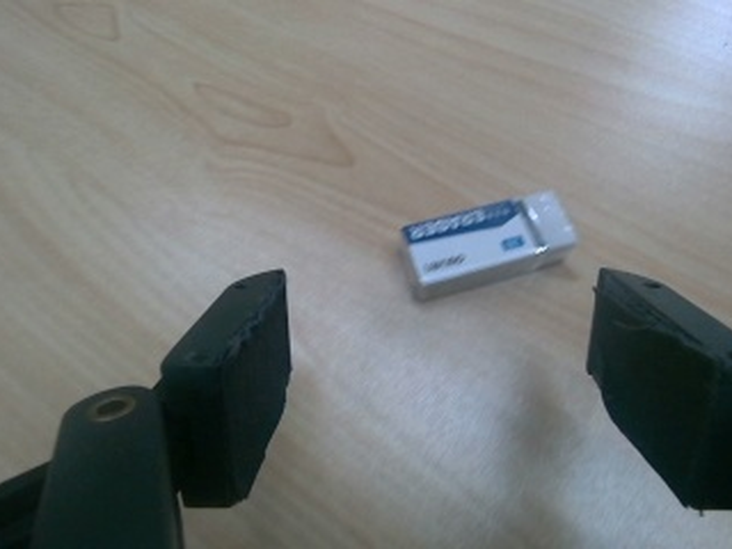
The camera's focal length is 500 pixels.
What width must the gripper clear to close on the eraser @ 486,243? 2.0cm
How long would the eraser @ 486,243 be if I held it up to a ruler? 4.4cm
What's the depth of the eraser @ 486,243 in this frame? 12.7cm
